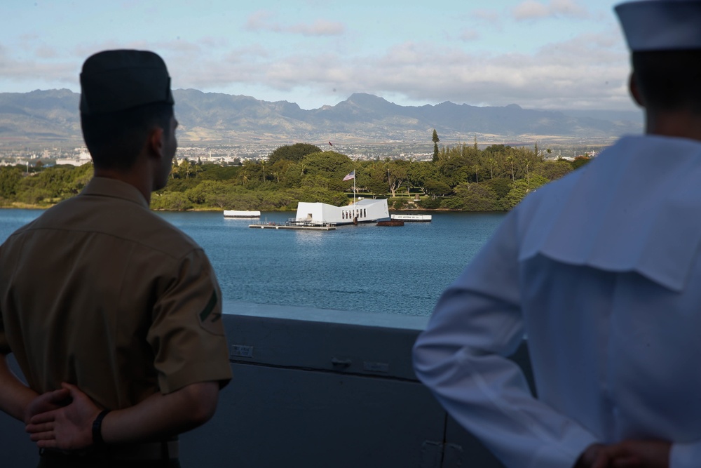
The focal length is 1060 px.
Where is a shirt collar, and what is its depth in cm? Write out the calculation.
Position in the image: (114, 190)
Edge pixels: (87, 184), (148, 203)
Span in pixels = √((148 - 87)² + (203 - 184)²) = 64 px
Physical span ≈ 12.9 cm
Distance from the camera = focal length × physical span / span in pixels = 1060 × 12.9 / 64 = 213.7 cm
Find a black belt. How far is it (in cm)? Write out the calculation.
Position in the image: (123, 452)
Edge pixels: (41, 455), (179, 449)
Span in pixels = √((179 - 41)² + (455 - 449)²) = 138 px
Physical span ≈ 28.1 cm
Distance from the camera = focal length × physical span / span in pixels = 1060 × 28.1 / 138 = 215.8 cm
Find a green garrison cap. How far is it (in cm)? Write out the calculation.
Position in the image: (123, 81)
Edge pixels: (80, 87), (169, 76)
Span in pixels = √((169 - 80)² + (87 - 76)²) = 90 px
Physical span ≈ 18.0 cm
Distance from the camera = focal length × physical span / span in pixels = 1060 × 18.0 / 90 = 212.0 cm
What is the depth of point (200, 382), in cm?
202.5
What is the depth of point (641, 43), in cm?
170.1
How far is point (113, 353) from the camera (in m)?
2.067
